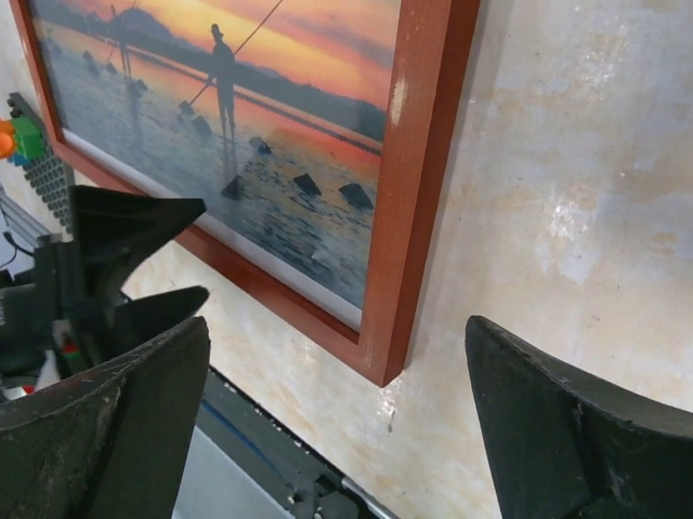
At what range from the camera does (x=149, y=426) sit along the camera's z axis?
0.103 meters

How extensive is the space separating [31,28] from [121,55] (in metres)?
0.164

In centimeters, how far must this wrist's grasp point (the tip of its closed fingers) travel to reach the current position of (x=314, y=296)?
14.8

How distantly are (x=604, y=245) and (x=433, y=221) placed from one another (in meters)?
0.072

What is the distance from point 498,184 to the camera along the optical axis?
188 mm

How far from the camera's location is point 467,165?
0.636 feet

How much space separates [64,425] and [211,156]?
26.5 cm

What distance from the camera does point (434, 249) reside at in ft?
0.728

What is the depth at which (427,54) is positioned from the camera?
0.554 ft

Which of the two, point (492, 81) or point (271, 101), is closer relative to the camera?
point (492, 81)

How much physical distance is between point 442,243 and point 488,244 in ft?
0.077

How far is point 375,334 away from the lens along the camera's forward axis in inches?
9.89

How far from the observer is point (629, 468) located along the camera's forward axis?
6.3 cm

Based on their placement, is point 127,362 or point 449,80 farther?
point 449,80

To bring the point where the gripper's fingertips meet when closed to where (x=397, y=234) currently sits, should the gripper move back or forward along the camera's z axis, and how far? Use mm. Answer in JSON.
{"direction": "forward", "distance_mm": 64}

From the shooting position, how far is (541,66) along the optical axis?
6.30 inches

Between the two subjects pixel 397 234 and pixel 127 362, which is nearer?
pixel 127 362

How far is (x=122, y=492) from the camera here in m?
0.091

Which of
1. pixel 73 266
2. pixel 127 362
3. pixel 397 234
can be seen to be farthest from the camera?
pixel 73 266

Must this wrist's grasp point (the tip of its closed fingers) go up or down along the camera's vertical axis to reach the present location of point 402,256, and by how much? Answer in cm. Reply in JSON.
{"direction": "up", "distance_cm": 2.3}

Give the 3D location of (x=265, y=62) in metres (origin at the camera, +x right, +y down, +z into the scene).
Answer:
(-0.042, -0.104, 0.246)

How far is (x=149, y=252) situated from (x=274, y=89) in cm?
11.9

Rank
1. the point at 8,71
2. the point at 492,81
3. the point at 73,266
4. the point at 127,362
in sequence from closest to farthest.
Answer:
the point at 127,362
the point at 492,81
the point at 73,266
the point at 8,71

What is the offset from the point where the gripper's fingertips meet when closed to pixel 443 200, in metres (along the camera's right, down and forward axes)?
(0.046, -0.048, 0.060)

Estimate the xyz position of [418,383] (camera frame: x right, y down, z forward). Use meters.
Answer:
(0.041, 0.071, 0.267)

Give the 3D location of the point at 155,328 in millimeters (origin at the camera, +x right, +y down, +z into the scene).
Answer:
(-138, 50, 337)

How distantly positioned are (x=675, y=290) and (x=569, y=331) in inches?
1.70
